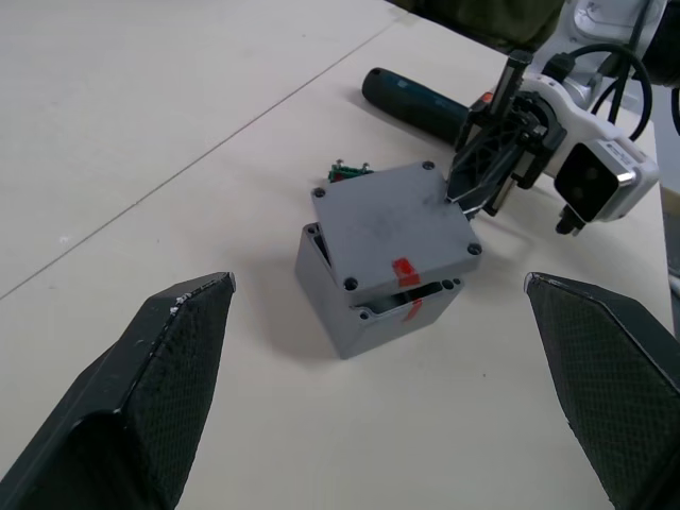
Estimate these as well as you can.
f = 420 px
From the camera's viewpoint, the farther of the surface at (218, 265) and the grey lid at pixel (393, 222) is the surface at (218, 265).
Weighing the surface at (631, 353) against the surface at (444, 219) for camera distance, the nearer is the surface at (631, 353).
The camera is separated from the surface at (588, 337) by 7.6 cm.
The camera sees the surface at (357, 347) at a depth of 23.9 cm.
